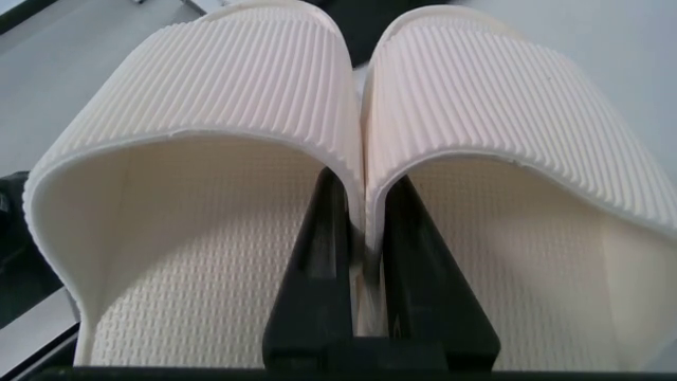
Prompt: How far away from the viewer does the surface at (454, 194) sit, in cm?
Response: Estimated at 13.1 cm.

